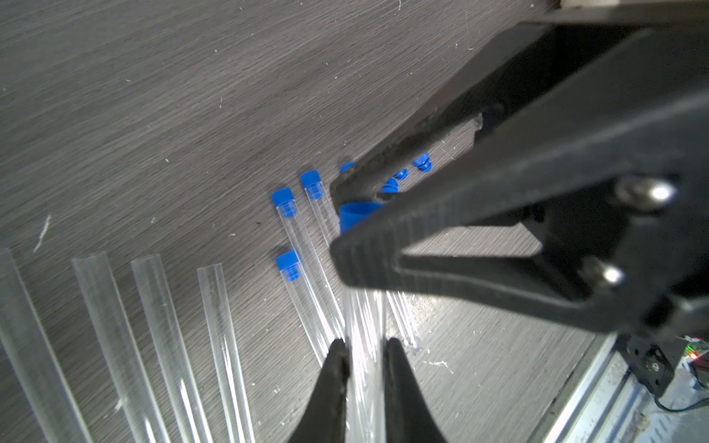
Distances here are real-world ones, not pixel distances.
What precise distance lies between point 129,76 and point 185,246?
0.128 metres

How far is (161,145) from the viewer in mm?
186

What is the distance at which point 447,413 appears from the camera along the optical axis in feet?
0.720

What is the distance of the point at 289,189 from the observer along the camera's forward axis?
0.645ft

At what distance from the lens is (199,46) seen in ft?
0.664

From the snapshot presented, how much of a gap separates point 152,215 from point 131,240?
0.020 metres

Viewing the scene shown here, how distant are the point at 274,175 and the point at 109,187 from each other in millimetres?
111

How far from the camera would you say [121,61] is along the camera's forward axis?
186mm

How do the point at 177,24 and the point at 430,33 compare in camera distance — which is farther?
the point at 430,33

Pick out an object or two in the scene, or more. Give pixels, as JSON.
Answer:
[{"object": "clear test tube", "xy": [365, 318]}]

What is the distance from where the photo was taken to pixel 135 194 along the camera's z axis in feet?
0.583

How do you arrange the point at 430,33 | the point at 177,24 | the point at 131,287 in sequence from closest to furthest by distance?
the point at 131,287 → the point at 177,24 → the point at 430,33

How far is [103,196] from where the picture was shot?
172mm

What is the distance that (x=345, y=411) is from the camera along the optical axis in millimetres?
77

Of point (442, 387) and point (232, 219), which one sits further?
point (442, 387)

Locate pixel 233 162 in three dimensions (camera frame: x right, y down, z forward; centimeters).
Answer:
(-9.9, -4.0, 19.8)

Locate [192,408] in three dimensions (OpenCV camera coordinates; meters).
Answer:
(-0.114, 0.124, 0.170)

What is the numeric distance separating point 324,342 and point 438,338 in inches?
4.11
